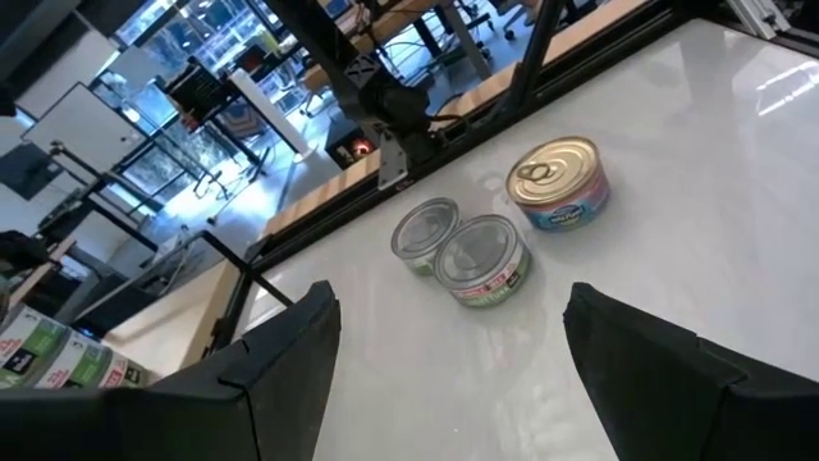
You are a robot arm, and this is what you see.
fingertips to the silver can near 428,224 along approach axis ... 325 mm
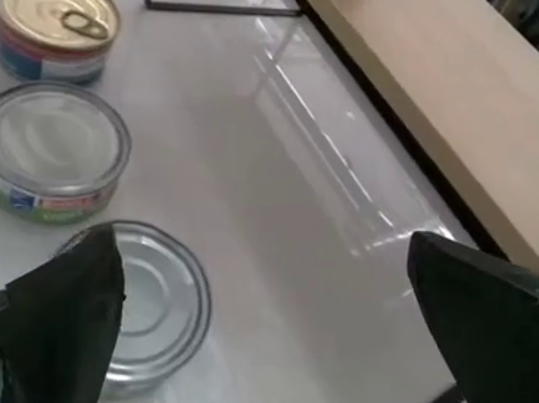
fingertips to the silver tin near 53,136 along approach axis ... 175 mm
